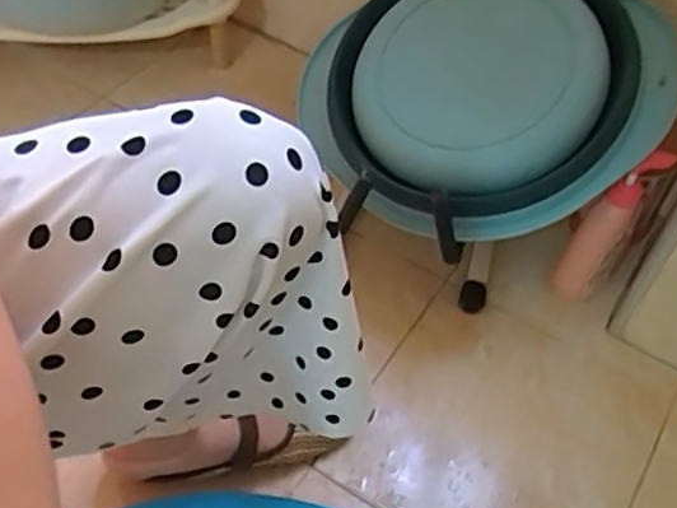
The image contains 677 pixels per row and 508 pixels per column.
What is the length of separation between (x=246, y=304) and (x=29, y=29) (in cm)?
82.0

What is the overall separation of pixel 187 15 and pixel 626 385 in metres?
0.77

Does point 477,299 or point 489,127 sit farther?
point 477,299

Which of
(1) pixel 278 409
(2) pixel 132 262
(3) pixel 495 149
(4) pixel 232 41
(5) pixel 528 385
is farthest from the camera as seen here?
(4) pixel 232 41

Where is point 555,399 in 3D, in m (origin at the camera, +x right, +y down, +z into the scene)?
(0.242, 0.162, 0.792)

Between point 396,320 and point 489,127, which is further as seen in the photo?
point 396,320

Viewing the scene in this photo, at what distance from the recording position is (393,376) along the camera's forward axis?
2.650 feet

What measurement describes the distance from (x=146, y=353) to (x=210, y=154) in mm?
119

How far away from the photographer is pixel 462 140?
741 millimetres

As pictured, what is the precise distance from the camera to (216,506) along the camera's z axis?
548 mm

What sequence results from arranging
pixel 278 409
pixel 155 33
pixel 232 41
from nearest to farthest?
1. pixel 278 409
2. pixel 155 33
3. pixel 232 41

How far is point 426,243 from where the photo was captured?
918 mm

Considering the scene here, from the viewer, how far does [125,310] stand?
367 millimetres

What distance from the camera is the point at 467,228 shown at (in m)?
0.75

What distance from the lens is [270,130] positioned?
373 millimetres

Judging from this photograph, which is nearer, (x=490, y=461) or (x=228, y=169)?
(x=228, y=169)

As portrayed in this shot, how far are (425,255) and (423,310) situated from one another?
8.0 cm

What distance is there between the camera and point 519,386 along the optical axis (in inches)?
31.53

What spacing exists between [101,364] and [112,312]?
0.140ft

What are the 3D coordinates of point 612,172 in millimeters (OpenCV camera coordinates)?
(276, -82, 716)

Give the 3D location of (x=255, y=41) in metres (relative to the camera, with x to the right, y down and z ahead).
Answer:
(-0.139, -0.354, 1.206)

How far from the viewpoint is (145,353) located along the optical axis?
39.3 centimetres

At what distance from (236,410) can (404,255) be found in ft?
1.29
